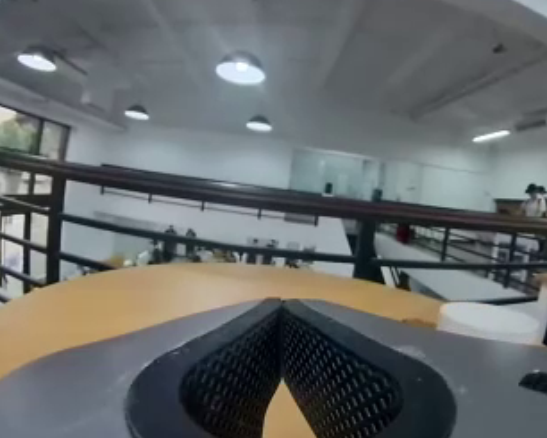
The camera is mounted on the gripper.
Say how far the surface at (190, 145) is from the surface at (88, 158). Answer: 261.0 cm
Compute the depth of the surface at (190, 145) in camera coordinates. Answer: 577.9 cm
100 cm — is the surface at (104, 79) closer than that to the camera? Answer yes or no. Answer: No
